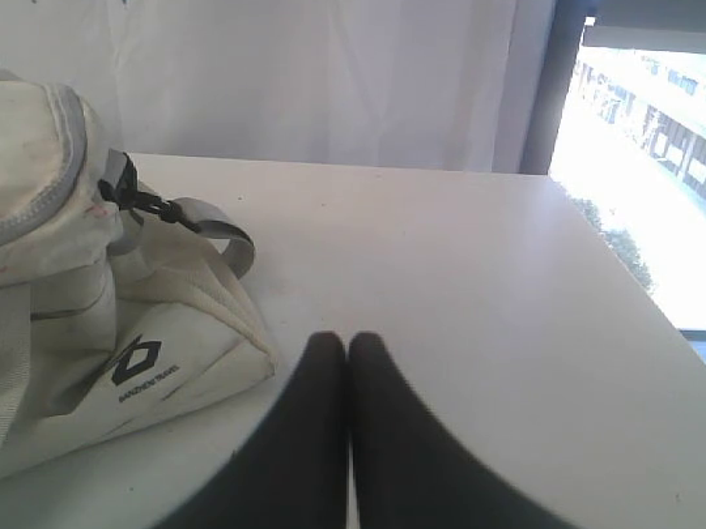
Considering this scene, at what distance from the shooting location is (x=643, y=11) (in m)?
1.026

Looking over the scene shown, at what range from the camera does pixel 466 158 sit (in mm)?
831

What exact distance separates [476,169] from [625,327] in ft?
1.237

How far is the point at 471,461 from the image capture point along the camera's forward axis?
79 millimetres

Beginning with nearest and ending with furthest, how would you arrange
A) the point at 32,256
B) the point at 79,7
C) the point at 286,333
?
the point at 32,256, the point at 286,333, the point at 79,7

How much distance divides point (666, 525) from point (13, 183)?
389 millimetres

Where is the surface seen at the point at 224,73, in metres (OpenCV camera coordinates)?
(-0.152, -0.225, 0.745)

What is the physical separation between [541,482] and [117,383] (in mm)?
236

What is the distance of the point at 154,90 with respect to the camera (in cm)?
75.0

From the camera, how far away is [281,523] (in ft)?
0.214

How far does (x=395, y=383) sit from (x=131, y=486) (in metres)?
0.289

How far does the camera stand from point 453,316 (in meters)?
0.501

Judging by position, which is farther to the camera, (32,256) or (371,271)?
(371,271)

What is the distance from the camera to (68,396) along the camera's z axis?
1.182 feet

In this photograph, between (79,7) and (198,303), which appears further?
(79,7)

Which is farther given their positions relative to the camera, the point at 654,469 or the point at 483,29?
the point at 483,29

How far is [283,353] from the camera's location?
44.4cm

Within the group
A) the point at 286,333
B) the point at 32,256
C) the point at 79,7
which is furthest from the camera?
the point at 79,7

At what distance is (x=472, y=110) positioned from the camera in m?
0.799

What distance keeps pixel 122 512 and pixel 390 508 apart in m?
0.301

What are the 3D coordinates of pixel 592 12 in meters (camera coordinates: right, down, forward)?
(0.380, -0.400, 1.022)

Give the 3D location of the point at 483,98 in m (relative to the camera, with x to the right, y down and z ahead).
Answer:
(0.160, -0.205, 0.793)

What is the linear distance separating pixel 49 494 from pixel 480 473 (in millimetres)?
320
